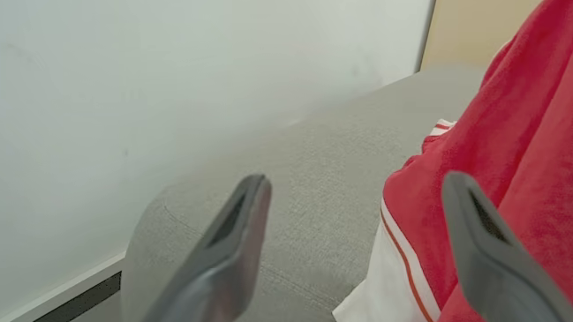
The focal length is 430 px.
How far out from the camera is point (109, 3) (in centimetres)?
61.1

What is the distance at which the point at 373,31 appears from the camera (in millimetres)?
1275

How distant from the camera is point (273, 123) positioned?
3.372 feet

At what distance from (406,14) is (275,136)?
1035mm

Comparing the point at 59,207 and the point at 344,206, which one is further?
the point at 59,207

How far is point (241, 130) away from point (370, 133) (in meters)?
0.398

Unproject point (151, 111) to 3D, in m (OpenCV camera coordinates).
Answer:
(-0.218, -0.081, 0.737)

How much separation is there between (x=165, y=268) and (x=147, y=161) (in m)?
0.341

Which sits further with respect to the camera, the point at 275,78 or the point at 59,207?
the point at 275,78

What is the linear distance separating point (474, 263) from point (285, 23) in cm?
90.5

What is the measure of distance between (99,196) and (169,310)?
69.5 cm

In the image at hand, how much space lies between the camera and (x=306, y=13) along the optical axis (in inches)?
38.40

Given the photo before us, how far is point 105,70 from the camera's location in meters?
0.645

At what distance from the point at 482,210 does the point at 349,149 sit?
0.478 m

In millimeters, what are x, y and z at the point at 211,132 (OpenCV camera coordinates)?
(-144, -56, 872)

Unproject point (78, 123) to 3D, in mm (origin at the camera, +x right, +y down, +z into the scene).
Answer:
(-289, -54, 639)

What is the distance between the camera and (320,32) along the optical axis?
3.433ft

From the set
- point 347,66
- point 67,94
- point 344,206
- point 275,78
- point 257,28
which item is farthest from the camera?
point 347,66

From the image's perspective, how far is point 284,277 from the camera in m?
0.405

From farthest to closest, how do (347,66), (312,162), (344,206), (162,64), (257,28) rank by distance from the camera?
(347,66) > (257,28) > (162,64) > (312,162) > (344,206)

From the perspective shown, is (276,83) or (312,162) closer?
(312,162)

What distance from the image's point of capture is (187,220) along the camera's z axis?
472 millimetres

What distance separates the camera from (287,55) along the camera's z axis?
0.974 m
